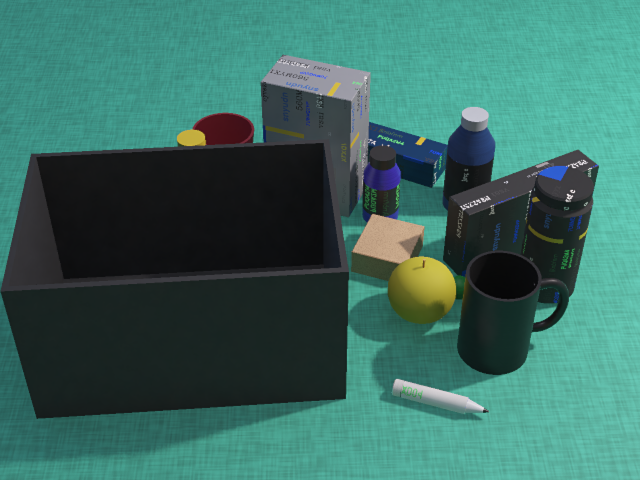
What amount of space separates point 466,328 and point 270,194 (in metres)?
0.248

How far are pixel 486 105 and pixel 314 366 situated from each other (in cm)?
57.1

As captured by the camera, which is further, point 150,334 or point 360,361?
point 360,361

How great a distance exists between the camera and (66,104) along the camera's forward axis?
1.405m

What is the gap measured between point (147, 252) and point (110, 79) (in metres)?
0.423

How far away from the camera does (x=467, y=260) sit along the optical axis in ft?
3.691

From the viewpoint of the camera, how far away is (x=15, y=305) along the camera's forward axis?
0.894 m

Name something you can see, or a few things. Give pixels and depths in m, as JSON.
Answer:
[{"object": "marker", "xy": [435, 397], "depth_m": 0.993}, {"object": "bottle", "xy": [381, 184], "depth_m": 1.168}]

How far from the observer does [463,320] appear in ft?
3.353

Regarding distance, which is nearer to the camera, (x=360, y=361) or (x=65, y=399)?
(x=65, y=399)

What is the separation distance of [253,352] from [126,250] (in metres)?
0.238

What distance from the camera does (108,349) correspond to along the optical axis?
93.8 cm

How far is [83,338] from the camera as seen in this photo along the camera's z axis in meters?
0.927

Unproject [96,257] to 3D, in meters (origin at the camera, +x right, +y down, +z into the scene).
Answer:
(-0.243, 0.019, 1.121)

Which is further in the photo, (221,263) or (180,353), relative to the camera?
(221,263)

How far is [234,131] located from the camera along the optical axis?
1.241m

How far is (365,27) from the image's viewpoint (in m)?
1.562

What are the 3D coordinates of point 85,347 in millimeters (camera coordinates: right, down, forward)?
(-213, 98, 934)
